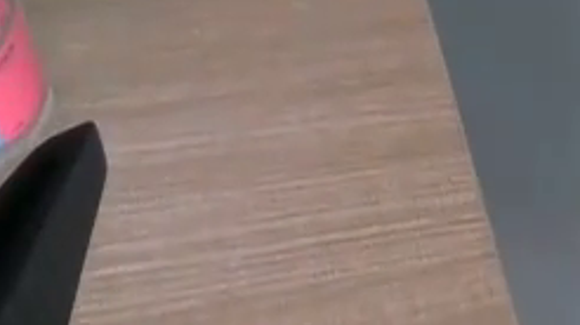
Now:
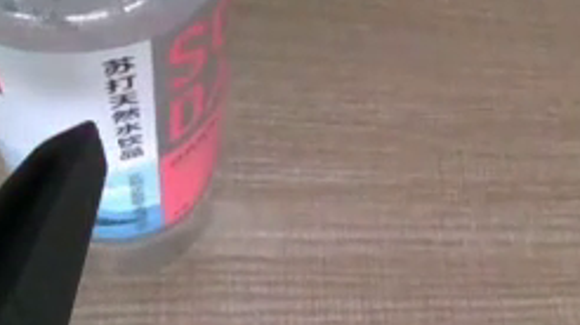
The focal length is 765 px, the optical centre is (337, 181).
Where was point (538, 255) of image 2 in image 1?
[354, 137]
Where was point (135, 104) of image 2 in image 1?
out of view
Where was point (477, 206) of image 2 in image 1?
[297, 103]
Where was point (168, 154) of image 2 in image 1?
out of view
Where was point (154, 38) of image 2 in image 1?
out of view
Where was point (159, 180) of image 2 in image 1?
out of view
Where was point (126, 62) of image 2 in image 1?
out of view
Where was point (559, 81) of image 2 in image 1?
out of view
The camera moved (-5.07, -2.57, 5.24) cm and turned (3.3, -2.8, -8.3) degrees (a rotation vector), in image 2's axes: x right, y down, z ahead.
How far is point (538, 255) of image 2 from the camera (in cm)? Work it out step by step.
In image 1: (354, 137)
Lens distortion: small
Without the rotation = (354, 137) rotated by (-3.3, 2.8, 8.3) degrees = (394, 187)
Disparity in x = 394 - 538 = -144 px
Pixels from centre = 394 - 337 = 57 px
Depth = (focal length × move right - pixels from centre × move ahead) / disparity = (765 × (-5.07) - 57 × 5.24) / (-144) = (-3878.55 - 298.68) / (-144) = -4177.23 / (-144) = 29.0 cm
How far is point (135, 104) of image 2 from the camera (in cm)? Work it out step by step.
In image 1: out of view, so can't triangulate
Depth ≈ 14.6 cm
